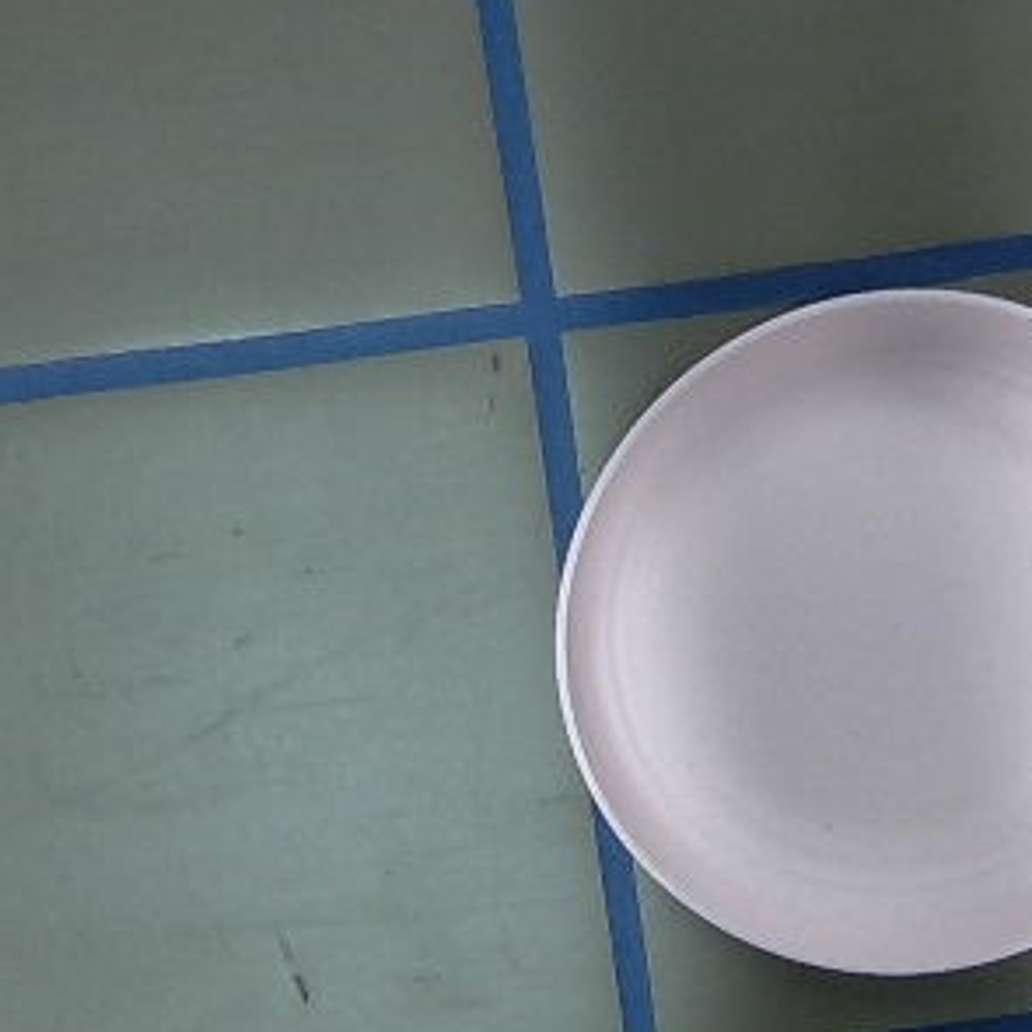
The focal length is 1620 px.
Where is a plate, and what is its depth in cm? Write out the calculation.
Position in the image: (911, 634)
Endpoints: (906, 292), (906, 974)
Span in the image = 974 - 292 = 682 px
Actual span ~ 20.2 cm
Depth = focal length * actual span / span in the image = 1620 * 20.2 / 682 = 48.0 cm
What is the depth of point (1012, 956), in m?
0.483
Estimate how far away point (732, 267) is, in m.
0.465
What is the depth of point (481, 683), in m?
0.487
